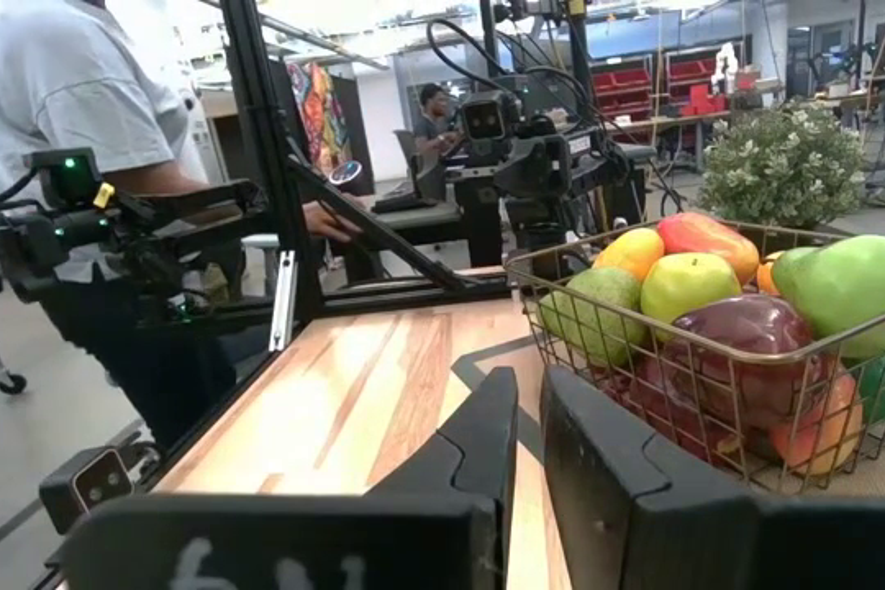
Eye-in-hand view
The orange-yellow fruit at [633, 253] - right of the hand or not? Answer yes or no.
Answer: yes
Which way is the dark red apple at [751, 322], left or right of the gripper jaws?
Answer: right
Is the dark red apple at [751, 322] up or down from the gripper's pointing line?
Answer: down
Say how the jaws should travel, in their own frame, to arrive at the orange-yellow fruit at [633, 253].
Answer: 110 mm to the right, then 55 mm down, then 297 mm forward
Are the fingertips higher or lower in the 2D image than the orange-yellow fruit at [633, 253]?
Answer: lower
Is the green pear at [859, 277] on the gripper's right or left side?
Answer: right
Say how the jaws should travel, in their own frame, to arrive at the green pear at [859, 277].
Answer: 208 mm to the right, then 39 mm down, then 191 mm forward
